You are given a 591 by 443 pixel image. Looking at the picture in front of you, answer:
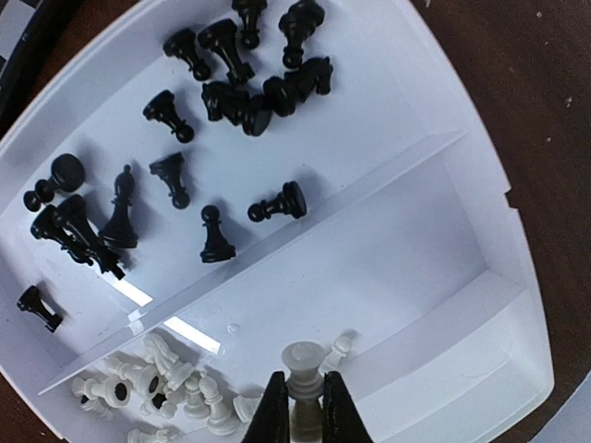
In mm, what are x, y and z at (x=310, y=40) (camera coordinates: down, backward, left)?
(-79, -123, -5)

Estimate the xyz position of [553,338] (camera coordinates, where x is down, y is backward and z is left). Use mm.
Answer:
(89, -169, -189)

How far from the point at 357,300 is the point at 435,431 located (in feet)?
0.36

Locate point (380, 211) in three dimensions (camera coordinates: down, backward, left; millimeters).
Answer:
(-3, -140, -37)

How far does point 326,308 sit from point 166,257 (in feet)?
0.26

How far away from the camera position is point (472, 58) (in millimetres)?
132

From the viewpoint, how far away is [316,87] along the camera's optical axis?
0.12 m

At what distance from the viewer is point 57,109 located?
9.9cm

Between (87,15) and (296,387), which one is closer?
(296,387)

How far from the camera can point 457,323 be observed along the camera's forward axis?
132mm

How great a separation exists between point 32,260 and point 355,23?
0.695ft

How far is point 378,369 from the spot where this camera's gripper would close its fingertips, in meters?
0.06

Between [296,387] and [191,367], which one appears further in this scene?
[191,367]

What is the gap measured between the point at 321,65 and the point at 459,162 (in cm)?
7.2

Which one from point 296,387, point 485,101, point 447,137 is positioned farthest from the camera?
point 485,101

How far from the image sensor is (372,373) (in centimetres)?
13.6

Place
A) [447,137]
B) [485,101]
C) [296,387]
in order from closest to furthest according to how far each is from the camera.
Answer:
[296,387] < [447,137] < [485,101]

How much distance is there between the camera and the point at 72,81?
9.1 centimetres

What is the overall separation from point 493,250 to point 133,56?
7.32 inches

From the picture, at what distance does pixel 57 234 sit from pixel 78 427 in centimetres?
12.2

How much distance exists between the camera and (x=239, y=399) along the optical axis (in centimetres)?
14.7

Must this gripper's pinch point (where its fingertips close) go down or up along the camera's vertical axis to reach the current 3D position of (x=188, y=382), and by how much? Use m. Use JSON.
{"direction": "down", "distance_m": 0.033}

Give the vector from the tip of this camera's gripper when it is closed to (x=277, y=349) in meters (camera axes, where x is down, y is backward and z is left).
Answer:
(0.012, -0.058, 0.013)

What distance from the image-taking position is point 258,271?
0.466 ft

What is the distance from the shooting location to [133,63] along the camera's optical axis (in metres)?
0.11

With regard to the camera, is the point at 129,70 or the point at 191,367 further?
the point at 191,367

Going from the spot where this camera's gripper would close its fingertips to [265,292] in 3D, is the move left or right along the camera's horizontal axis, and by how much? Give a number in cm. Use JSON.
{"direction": "left", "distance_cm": 1.8}
